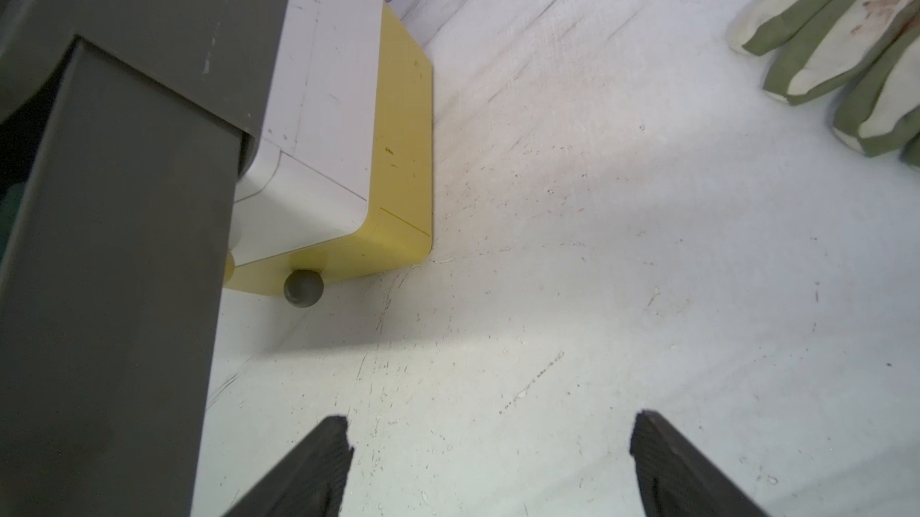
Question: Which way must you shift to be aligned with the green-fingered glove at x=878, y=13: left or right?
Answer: Right.

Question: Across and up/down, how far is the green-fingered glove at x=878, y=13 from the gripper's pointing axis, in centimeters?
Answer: Right 21.3 cm / up 10.2 cm.

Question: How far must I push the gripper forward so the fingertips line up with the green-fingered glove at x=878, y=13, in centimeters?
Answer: 16.1 cm.

